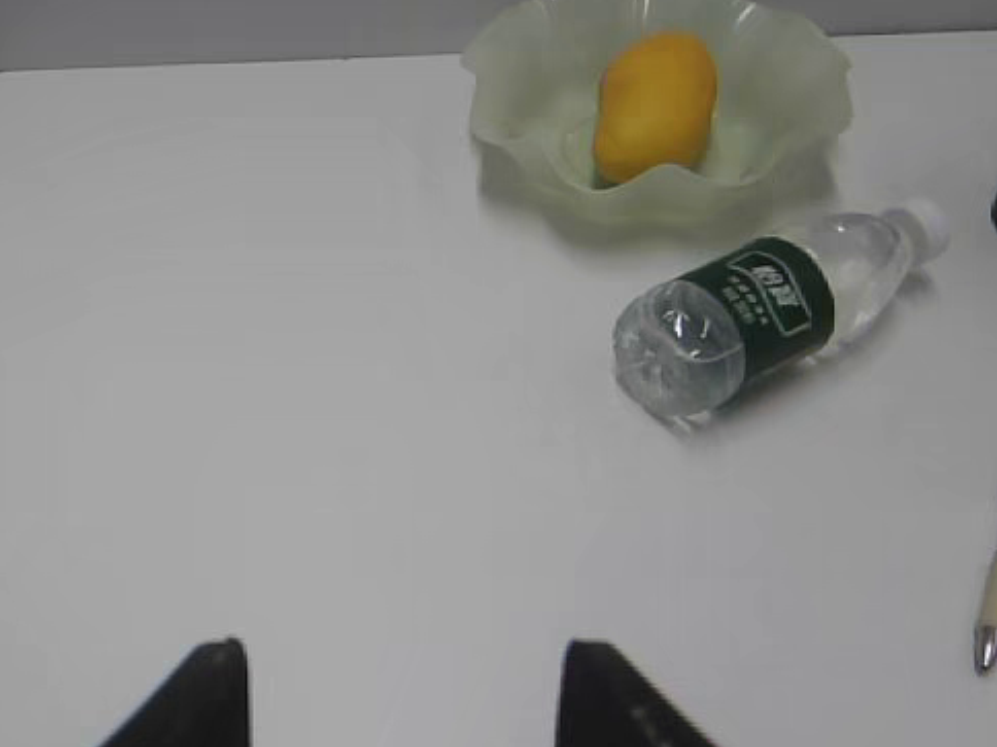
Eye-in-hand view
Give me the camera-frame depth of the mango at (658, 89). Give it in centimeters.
54.2 centimeters

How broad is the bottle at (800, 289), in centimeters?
5.5 centimeters

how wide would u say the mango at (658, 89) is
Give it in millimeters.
59 millimeters

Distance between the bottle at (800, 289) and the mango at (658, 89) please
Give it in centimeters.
16.8 centimeters

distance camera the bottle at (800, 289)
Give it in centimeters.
43.0 centimeters

